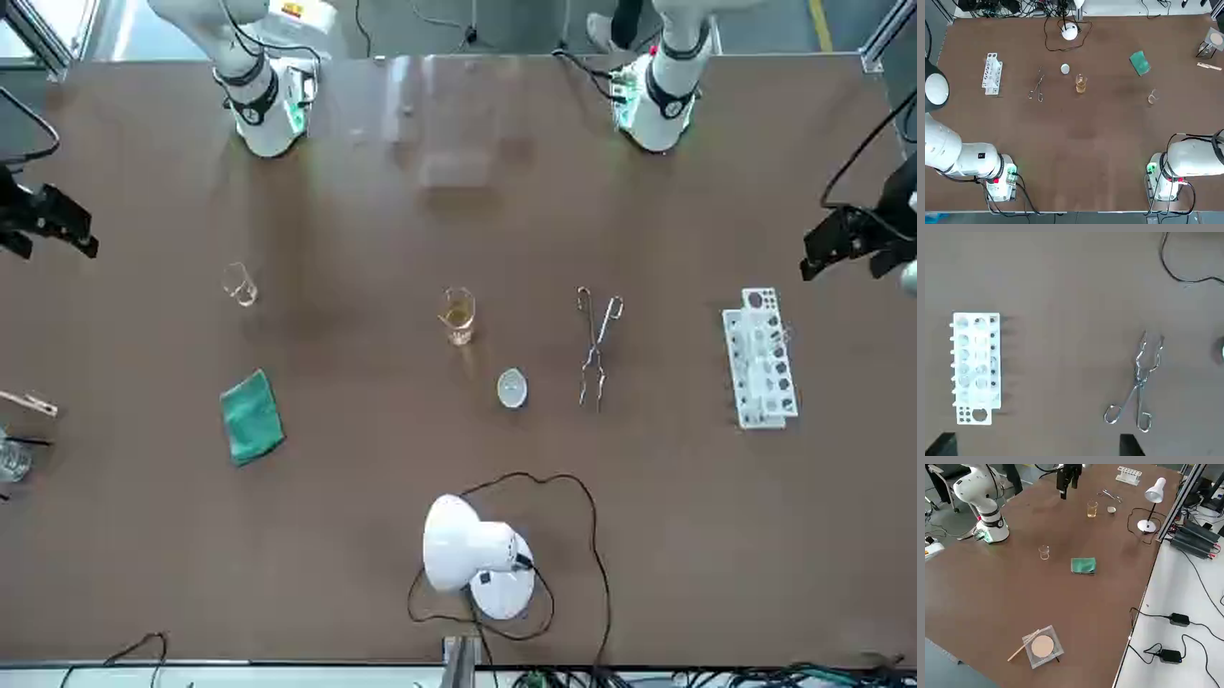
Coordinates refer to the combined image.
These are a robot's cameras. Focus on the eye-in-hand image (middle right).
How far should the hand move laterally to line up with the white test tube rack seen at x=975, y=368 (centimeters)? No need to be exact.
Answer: 15 cm left
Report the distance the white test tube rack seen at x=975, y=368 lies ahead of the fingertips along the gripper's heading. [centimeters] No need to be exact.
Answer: 38 cm
